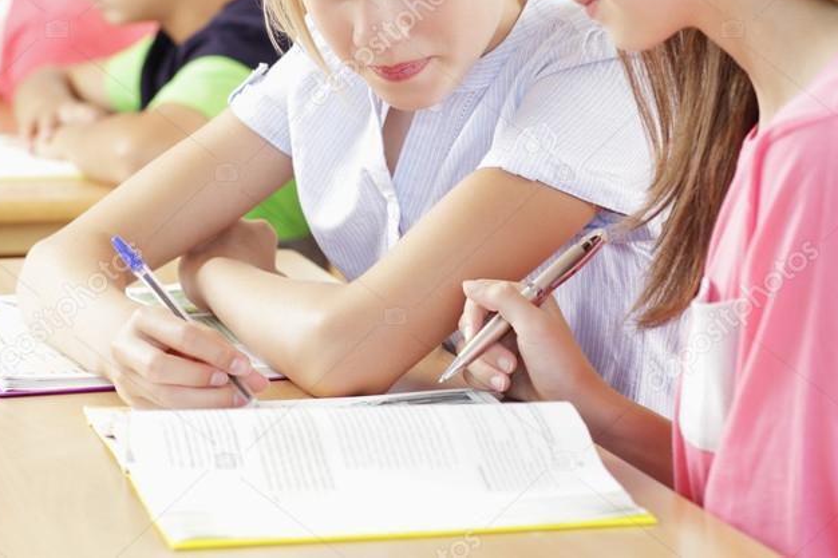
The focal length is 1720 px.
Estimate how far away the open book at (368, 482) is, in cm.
103.3
